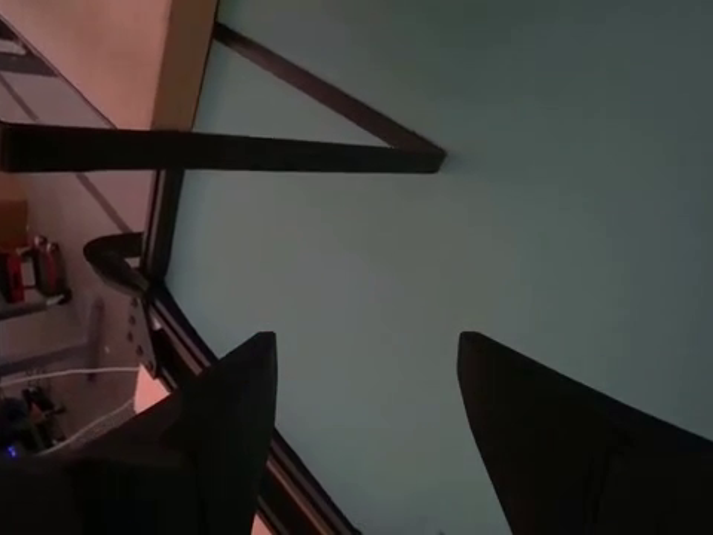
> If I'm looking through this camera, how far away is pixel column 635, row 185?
About 18.1 cm.
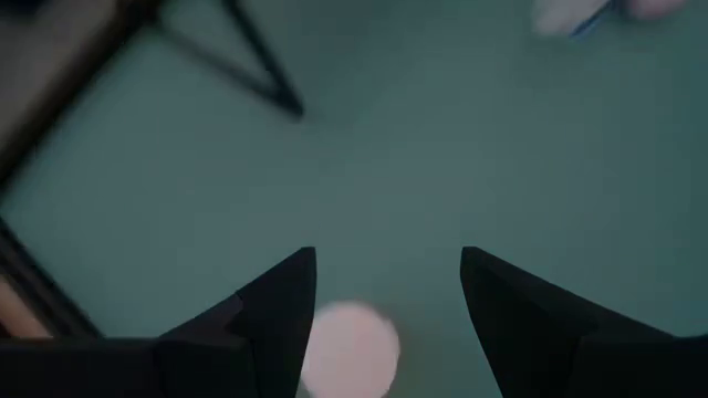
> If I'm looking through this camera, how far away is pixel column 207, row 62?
About 30.5 cm.
